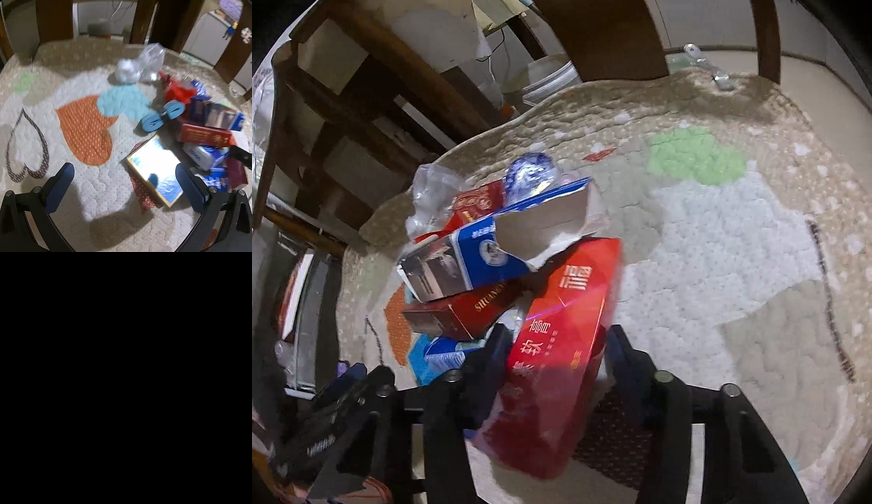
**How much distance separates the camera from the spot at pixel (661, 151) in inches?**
7.3

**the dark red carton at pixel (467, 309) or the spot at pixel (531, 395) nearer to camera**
spot at pixel (531, 395)

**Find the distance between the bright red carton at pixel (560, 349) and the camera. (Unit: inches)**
4.1

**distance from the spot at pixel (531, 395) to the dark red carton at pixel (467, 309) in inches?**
2.3

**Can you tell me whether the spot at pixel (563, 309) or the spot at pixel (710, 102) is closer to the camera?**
spot at pixel (563, 309)

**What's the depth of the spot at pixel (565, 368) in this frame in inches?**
3.8

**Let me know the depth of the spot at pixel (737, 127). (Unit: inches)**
6.3

